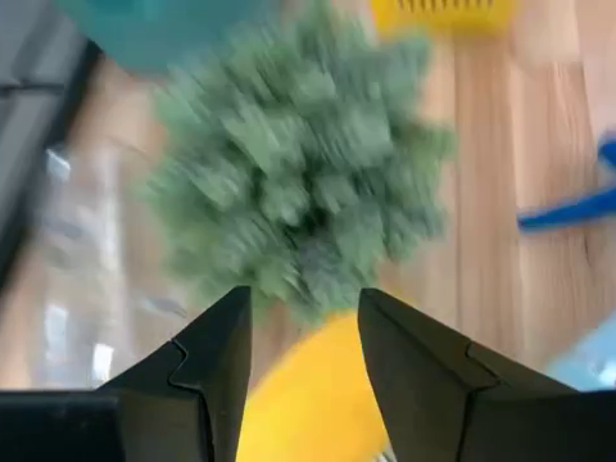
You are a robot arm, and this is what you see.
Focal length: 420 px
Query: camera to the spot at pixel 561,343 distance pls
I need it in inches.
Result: 9.0
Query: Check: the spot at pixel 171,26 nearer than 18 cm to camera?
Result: no
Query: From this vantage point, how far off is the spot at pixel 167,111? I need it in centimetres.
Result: 15.9
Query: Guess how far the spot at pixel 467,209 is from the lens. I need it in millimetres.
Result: 267
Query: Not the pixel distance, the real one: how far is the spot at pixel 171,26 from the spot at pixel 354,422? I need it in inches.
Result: 11.4
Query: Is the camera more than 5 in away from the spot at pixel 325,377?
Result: yes
